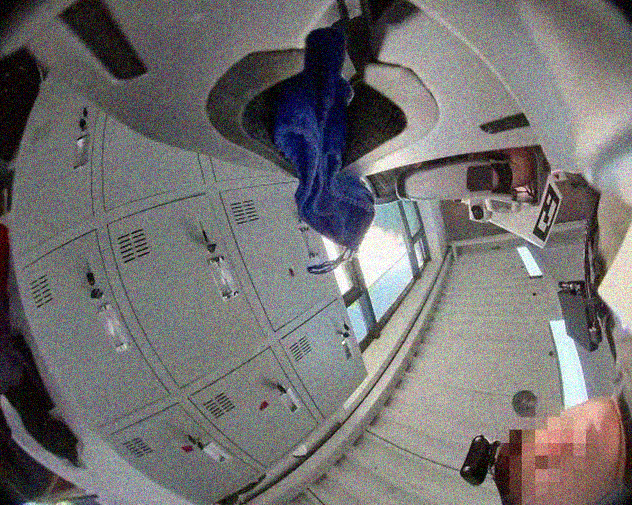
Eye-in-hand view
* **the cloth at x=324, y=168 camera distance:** 9 cm
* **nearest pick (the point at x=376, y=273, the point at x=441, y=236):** the point at x=376, y=273
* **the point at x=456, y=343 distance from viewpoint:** 157 cm
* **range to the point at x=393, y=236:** 269 cm
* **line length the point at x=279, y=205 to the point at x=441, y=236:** 429 cm
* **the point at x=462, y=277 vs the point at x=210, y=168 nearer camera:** the point at x=210, y=168
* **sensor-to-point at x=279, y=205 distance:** 52 cm
